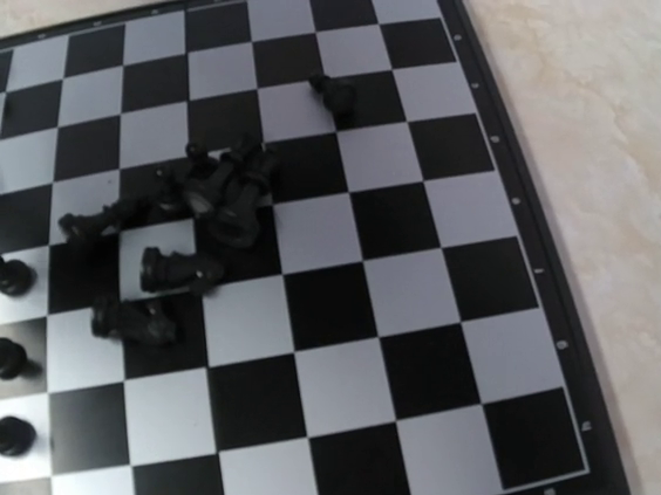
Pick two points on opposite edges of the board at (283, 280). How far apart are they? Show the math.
Actual size ≈ 21.4 cm
Edges: (36, 280), (564, 280)
Size in pixels = 564 - 36 = 528 px
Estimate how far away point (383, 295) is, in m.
0.227
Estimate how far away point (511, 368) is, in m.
0.217
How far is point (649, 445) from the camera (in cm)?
22.1
